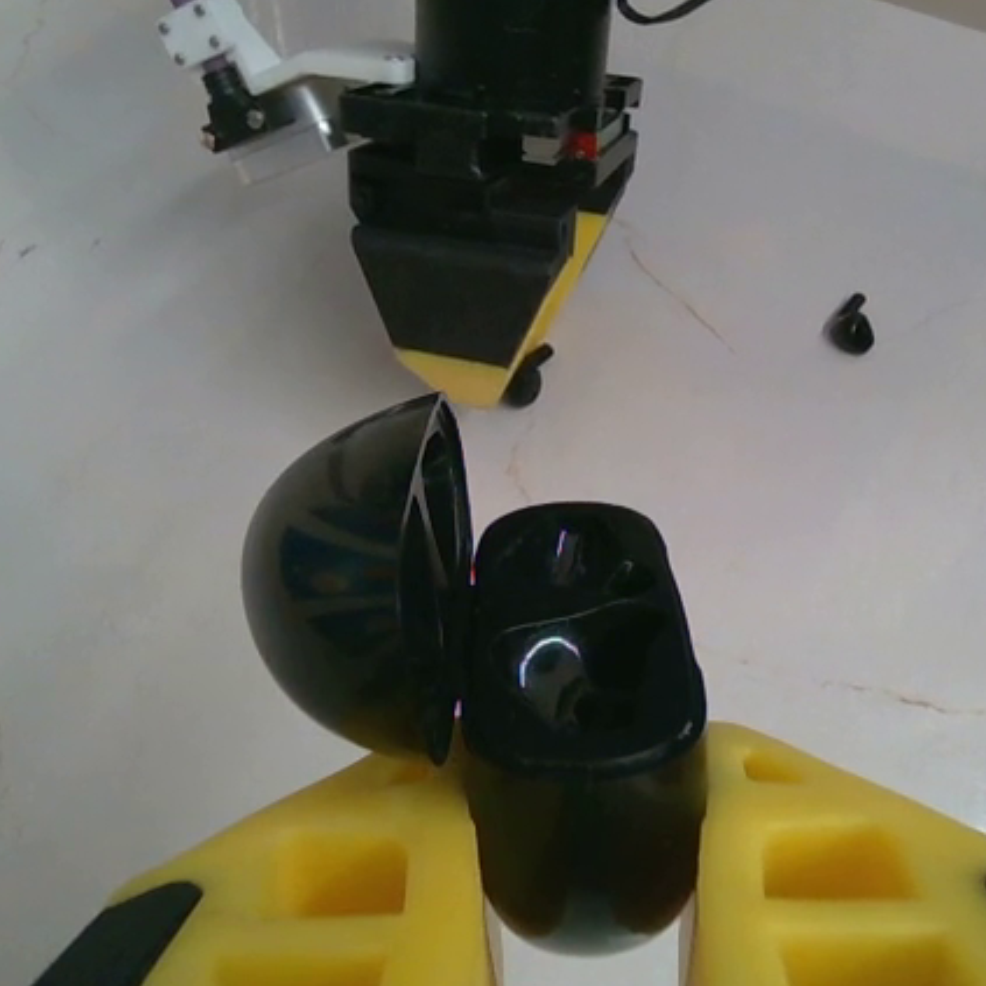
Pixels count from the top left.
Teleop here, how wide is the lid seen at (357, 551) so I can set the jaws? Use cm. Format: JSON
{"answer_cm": 2.1}
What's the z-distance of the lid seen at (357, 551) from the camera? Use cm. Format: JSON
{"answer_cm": 7.7}
